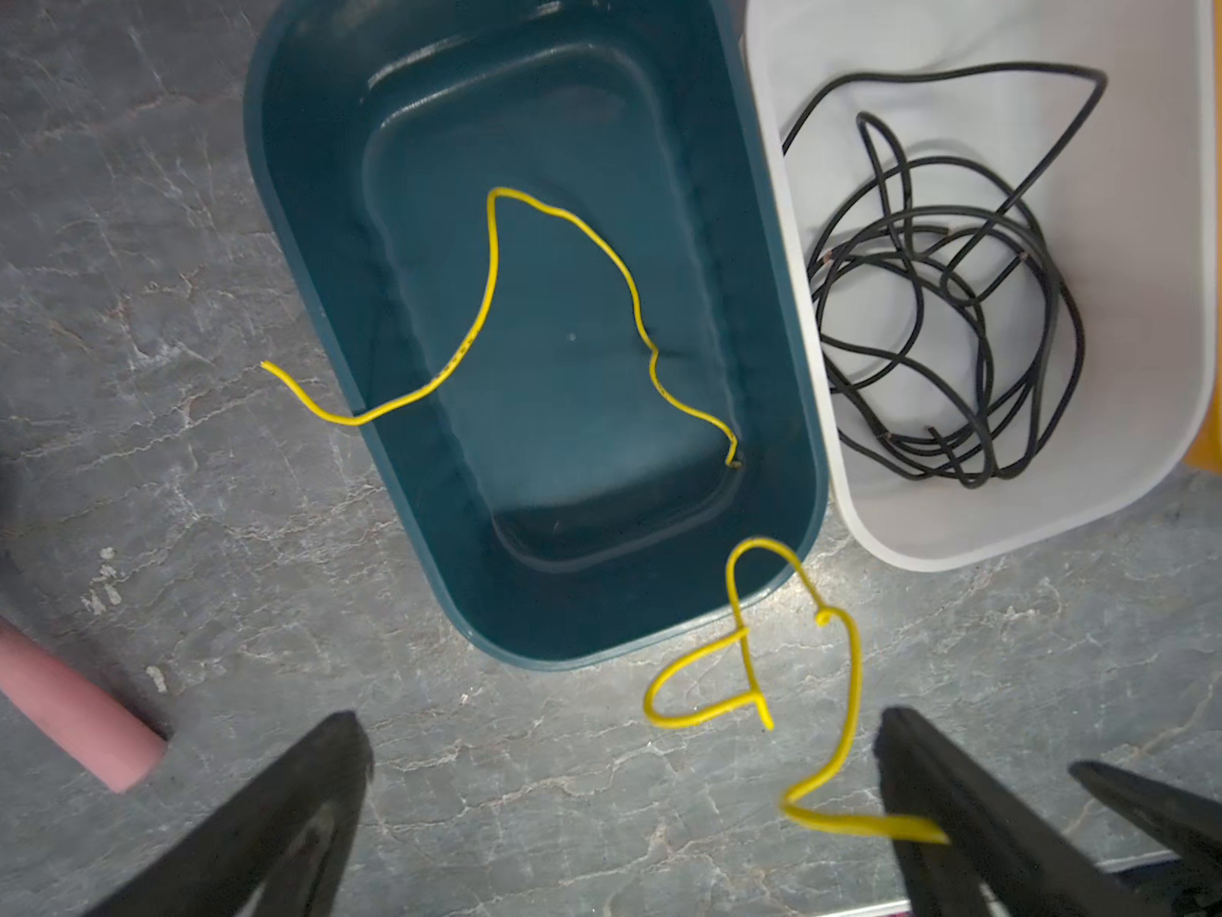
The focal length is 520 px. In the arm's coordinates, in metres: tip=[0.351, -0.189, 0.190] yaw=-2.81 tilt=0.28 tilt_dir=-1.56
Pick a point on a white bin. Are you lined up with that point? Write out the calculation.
White bin: at (1169, 318)
Where the gripper would land: (574, 486)
Gap right in the picture ≈ 0.243 m
Gap up in the picture ≈ 0.077 m
Picture right, in the arm's axes = (cos(yaw), sin(yaw)) = (cos(-2.81), sin(-2.81)) = (-0.946, -0.326)
Picture up, in the arm's axes = (-sin(yaw), cos(yaw)) = (0.326, -0.946)
Move = gap right × picture right + gap up × picture up = 0.243 × (-0.946, -0.326) + 0.077 × (0.326, -0.946) = (-0.205, -0.152) m
Goal = tip + move = (0.351, -0.189) + (-0.205, -0.152) = (0.146, -0.341) m
Distance to move = √((-0.205)² + (-0.152)²) = 0.255 m
Lined up (within 0.02 m)? 0.255 ≥ 0.02, so no
